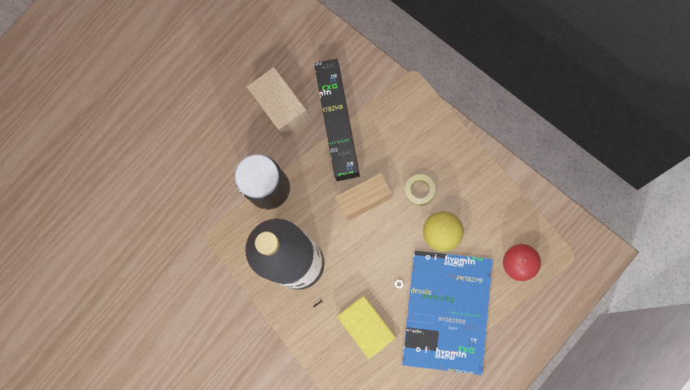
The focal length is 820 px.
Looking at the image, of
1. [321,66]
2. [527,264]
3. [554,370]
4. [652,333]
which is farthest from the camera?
[554,370]

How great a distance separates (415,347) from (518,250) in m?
0.230

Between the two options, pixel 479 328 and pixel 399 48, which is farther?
pixel 399 48

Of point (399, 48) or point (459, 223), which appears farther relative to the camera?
point (399, 48)

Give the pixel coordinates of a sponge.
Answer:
(366, 327)

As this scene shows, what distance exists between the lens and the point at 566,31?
168.5 cm

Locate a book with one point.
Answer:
[447, 312]

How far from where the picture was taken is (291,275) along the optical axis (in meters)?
1.152

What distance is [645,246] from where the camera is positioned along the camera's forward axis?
84.63 inches

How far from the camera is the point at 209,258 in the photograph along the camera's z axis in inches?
55.32

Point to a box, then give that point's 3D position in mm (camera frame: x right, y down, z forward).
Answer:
(337, 120), at (-13, -125, 1380)

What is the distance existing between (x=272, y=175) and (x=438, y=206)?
29.1cm

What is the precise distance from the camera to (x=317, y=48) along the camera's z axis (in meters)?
1.454

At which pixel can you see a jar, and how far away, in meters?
(262, 181), 1.297 meters

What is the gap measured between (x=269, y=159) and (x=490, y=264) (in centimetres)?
40.0

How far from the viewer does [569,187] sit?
219.2cm

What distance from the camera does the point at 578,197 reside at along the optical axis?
218.6 centimetres

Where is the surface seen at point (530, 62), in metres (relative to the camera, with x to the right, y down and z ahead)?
(0.443, -0.317, 1.969)

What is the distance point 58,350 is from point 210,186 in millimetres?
379

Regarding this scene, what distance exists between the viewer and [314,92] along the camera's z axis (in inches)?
56.71

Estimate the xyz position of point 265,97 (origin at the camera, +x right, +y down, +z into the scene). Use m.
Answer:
(-0.133, -0.164, 1.377)
